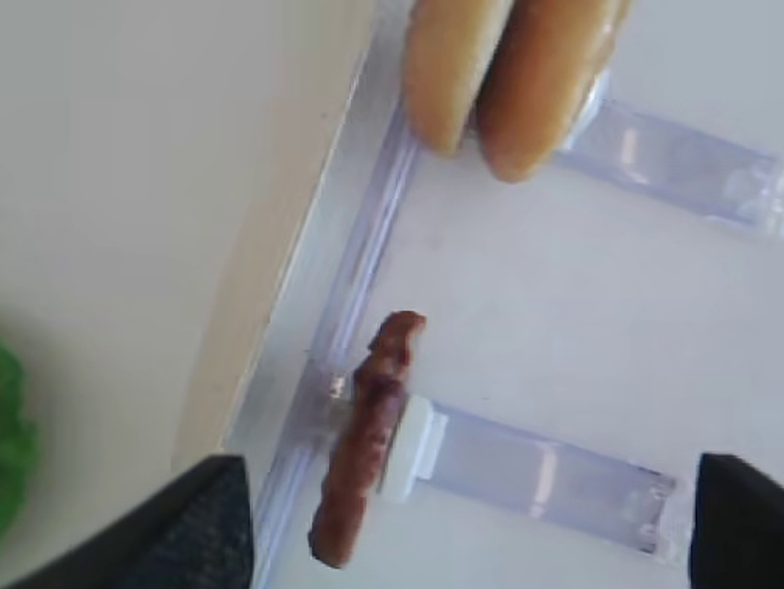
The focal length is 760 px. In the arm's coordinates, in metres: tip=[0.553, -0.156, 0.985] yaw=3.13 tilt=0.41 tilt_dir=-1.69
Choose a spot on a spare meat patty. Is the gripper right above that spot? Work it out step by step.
Spare meat patty: at (362, 443)
Going straight down, the gripper lands at: (447, 420)
Error right in the picture: about -0.027 m
Error up in the picture: about -0.001 m
Picture right, in the arm's axes = (cos(yaw), sin(yaw)) = (cos(3.13), sin(3.13)) = (-1.000, 0.012)
Picture up, in the arm's axes = (-sin(yaw), cos(yaw)) = (-0.012, -1.000)
Move = error right * picture right + error up * picture up = -0.027 * (-1.000, 0.012) + (-0.001) * (-0.012, -1.000) = (0.027, 0.001) m
Target = tip + move = (0.553, -0.156) + (0.027, 0.001) = (0.580, -0.155) m
Length of the move = sqrt(0.027^2 + 0.001^2) = 0.027 m
Lined up (within 0.02 m)? 0.027 >= 0.02, so no
